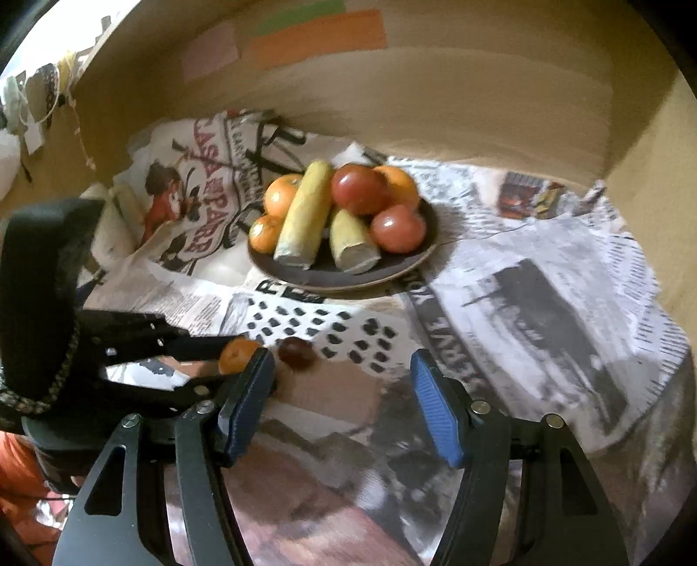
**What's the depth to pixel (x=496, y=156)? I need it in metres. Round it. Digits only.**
0.29

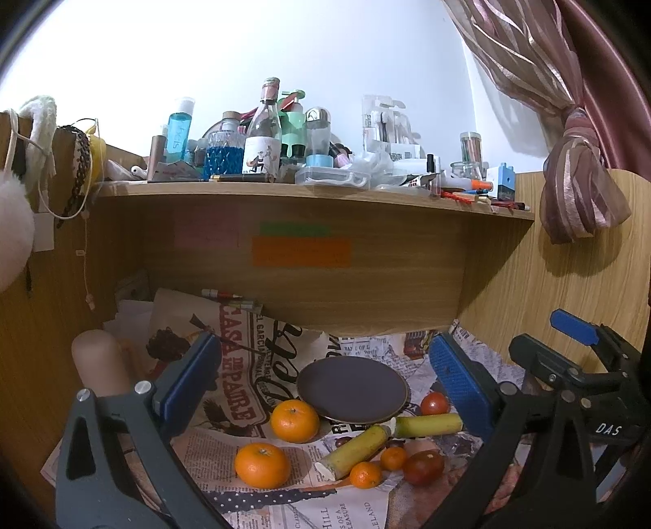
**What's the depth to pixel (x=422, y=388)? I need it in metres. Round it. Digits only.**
0.41

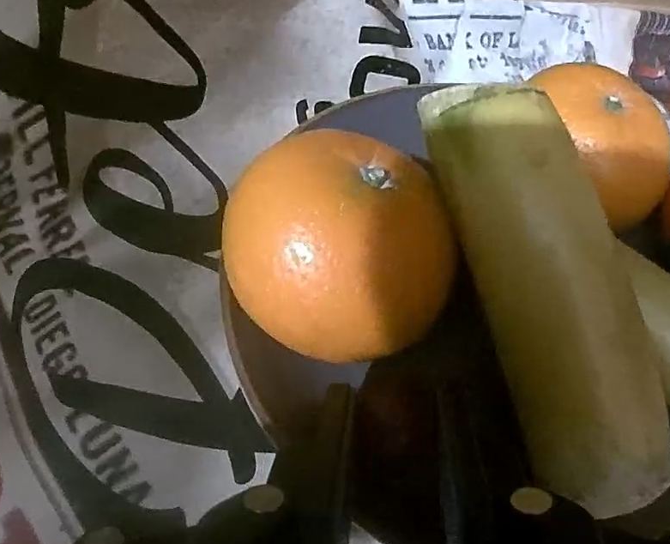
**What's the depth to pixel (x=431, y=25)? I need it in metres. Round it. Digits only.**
0.25

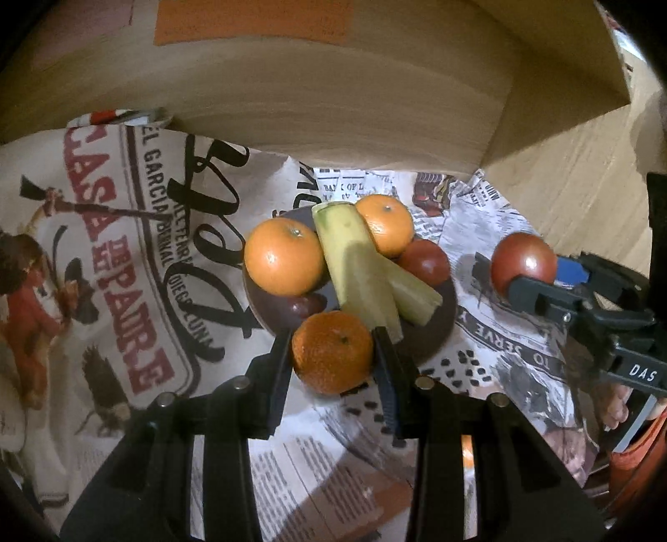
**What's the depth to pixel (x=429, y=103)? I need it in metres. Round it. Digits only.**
0.29

